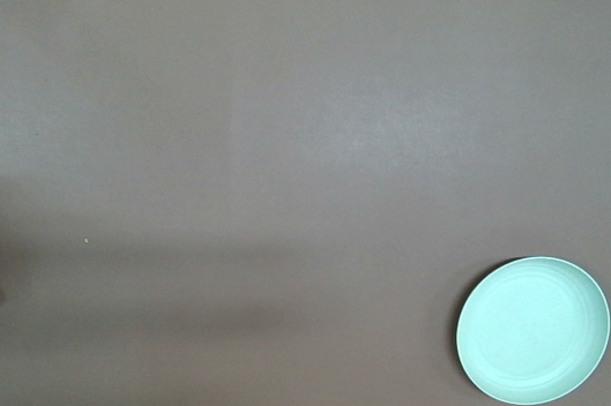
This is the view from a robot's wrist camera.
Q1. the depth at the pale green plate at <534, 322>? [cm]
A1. 65.3

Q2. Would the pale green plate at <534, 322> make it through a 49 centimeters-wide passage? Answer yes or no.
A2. Yes.

